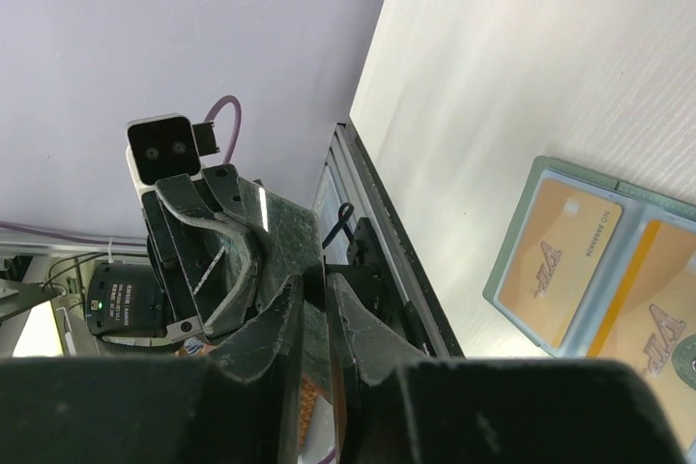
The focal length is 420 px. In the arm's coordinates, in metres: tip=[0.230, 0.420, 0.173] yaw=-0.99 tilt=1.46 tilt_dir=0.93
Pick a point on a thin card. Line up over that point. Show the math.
Thin card: pixel (567, 231)
Going straight down, the gripper lands at: (630, 300)
Error right in the picture ≈ -0.026 m
Error up in the picture ≈ 0.042 m
Picture right, in the arm's axes = (cos(yaw), sin(yaw)) = (cos(-0.99), sin(-0.99)) = (0.549, -0.836)
Picture up, in the arm's axes = (-sin(yaw), cos(yaw)) = (0.836, 0.549)
Move = error right · picture right + error up · picture up = -0.026 · (0.549, -0.836) + 0.042 · (0.836, 0.549) = (0.021, 0.045) m
New position = tip + move = (0.230, 0.420) + (0.021, 0.045) = (0.251, 0.465) m
Distance to move = √(0.021² + 0.045²) = 0.050 m
Already lined up (within 0.02 m)? 0.050 ≥ 0.02, so no
